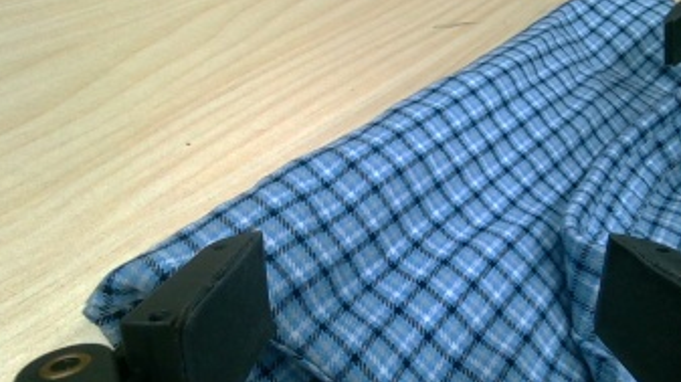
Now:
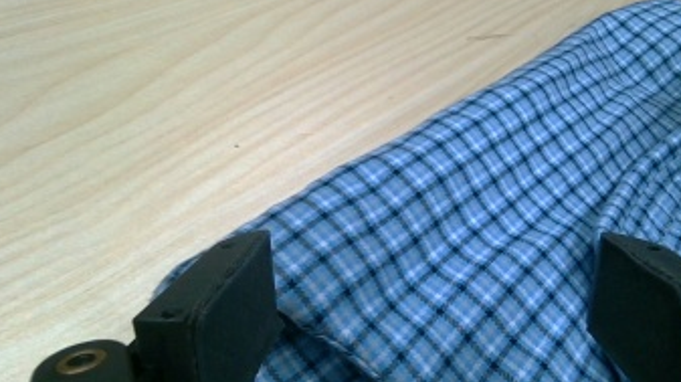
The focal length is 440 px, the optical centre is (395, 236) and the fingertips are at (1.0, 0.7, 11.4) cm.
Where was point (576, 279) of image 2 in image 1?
[545, 270]
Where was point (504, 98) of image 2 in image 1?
[468, 84]
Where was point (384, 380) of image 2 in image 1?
out of view
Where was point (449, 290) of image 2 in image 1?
[409, 287]
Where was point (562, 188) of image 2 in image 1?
[531, 177]
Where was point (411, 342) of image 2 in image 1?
[366, 343]
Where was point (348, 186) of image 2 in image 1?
[300, 182]
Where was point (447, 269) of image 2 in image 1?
[407, 265]
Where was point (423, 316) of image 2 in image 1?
[380, 316]
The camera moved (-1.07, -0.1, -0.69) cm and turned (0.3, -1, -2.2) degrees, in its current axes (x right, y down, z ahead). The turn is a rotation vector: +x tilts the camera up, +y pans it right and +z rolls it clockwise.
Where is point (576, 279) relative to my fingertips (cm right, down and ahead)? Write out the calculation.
Match in image 1: (545, 270)
Lens distortion: small
With the camera's turn undone = (545, 270) rotated by (-0.3, 1, 2.2) degrees = (552, 278)
Shift in x = 552 - 576 = -24 px
Pixels from centre = 552 - 395 = 157 px
Depth = (focal length * move right - pixels from centre * move ahead) / shift = (440 * (-1.07) - 157 * (-0.69)) / (-24) = (-470.8 - (-108.33)) / (-24) = -362.47 / (-24) = 15.1 cm
Right of the camera = (x - centre x) * depth / focal length = (576 - 395) * 15.1 / 440 = 6.2 cm
Down from the camera = (y - centre y) * depth / focal length = (279 - 236) * 15.1 / 440 = 1.5 cm
From the fingertips = (right, down, depth) - fingertips = (6.2, 1.5, 15.1) - (1.0, 0.7, 11.4) = (5.2, 0.8, 3.7) cm
Between the fingers? no
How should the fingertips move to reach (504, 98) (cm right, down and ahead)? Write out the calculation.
Match in image 1: (468, 84)
Lens distortion: small
With the camera's turn undone = (468, 84) rotated by (-0.3, 1, 2.2) degrees = (482, 89)
Shift in x = 482 - 504 = -22 px
Pixels from centre = 482 - 395 = 87 px
Depth = (focal length * move right - pixels from centre * move ahead) / shift = (440 * (-1.07) - 87 * (-0.69)) / (-22) = (-470.8 - (-60.03)) / (-22) = -410.77 / (-22) = 18.7 cm
Right of the camera = (x - centre x) * depth / focal length = (504 - 395) * 18.7 / 440 = 4.6 cm
Down from the camera = (y - centre y) * depth / focal length = (98 - 236) * 18.7 / 440 = -5.9 cm
From the fingertips = (right, down, depth) - fingertips = (4.6, -5.9, 18.7) - (1.0, 0.7, 11.4) = (3.6, -6.6, 7.3) cm
Between the fingers? no
